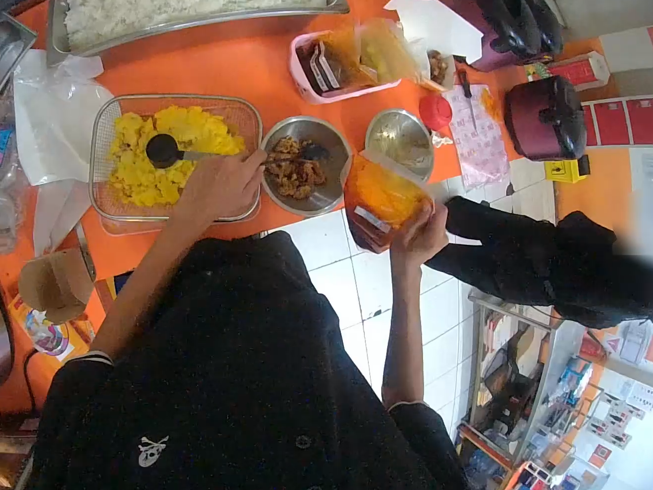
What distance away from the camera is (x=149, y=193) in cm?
45.7

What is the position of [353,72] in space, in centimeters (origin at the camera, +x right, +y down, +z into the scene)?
(6.1, -31.4, 49.8)

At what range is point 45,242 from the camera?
0.391m

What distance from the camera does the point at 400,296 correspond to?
0.431 m

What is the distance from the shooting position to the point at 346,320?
1.724m

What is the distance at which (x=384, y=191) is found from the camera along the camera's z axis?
0.376 m

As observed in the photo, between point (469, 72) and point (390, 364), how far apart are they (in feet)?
2.621

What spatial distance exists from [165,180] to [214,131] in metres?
0.122

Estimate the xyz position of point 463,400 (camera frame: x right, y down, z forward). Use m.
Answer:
(1.294, 1.395, 2.320)

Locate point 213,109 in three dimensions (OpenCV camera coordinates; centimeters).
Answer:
(-19.1, -23.8, 46.8)

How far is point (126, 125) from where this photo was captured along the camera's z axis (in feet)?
1.377

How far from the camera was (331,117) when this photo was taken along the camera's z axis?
596 millimetres

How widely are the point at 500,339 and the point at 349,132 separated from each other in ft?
7.234

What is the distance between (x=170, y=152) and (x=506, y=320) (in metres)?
2.403

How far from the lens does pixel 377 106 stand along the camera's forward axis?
0.622 metres

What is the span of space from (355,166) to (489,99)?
2.385 feet

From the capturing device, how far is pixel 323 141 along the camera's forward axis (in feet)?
1.867
